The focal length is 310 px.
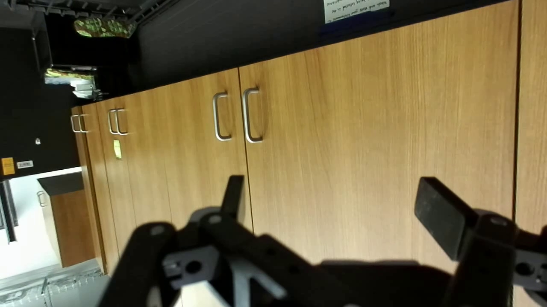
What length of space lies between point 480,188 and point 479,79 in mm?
116

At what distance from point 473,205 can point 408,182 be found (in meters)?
0.076

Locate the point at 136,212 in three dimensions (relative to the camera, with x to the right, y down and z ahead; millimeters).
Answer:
(-547, 234, 1241)

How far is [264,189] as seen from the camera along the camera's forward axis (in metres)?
0.637

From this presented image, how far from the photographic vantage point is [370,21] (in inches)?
28.65

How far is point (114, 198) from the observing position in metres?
1.444

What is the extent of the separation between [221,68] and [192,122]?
472 mm

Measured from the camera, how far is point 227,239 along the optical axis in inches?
4.02

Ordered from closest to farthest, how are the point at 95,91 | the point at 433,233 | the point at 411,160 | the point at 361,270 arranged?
the point at 361,270
the point at 433,233
the point at 411,160
the point at 95,91

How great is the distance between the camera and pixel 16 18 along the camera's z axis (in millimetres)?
1508

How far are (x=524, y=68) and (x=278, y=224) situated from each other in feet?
1.487

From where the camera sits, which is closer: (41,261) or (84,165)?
(84,165)

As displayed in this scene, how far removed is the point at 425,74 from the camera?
14.43 inches

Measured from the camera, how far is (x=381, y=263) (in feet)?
0.314

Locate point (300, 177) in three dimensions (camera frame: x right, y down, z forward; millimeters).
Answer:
(46, 42, 554)

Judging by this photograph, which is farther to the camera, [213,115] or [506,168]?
[213,115]

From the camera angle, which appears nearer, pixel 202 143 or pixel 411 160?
pixel 411 160

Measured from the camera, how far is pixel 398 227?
42.1 cm

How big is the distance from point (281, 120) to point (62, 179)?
1.985 meters

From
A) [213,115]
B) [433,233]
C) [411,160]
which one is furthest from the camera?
[213,115]

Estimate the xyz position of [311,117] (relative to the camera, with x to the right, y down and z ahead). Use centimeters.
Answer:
(6.1, -5.9, 51.1)

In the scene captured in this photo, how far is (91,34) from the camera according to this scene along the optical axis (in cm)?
155.3

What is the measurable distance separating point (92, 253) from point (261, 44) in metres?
1.695
